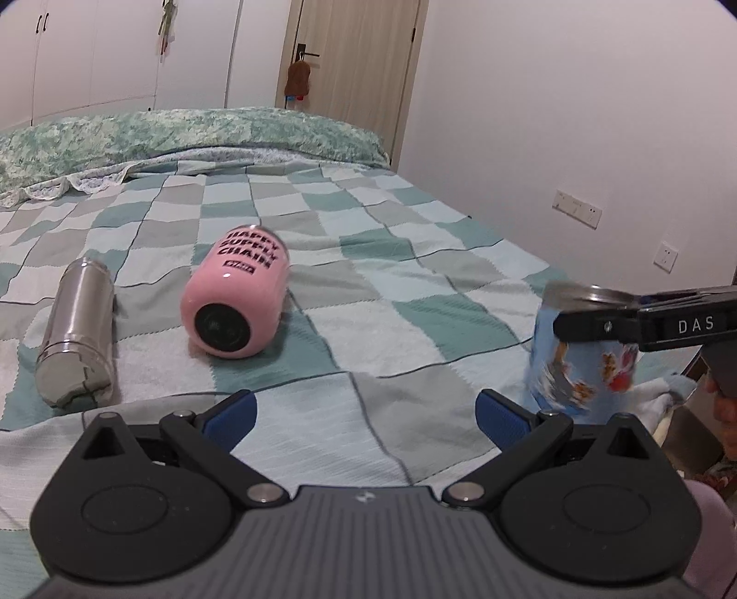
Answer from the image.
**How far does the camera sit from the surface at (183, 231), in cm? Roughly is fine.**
45 centimeters or so.

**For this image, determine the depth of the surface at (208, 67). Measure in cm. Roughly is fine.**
Around 144 centimeters.

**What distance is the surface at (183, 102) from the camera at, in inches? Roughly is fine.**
Maybe 59 inches.

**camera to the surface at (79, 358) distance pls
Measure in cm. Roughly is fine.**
Depth: 16 centimeters.

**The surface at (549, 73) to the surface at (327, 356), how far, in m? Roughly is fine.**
1.71 meters or so.

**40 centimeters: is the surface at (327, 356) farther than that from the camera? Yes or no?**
no

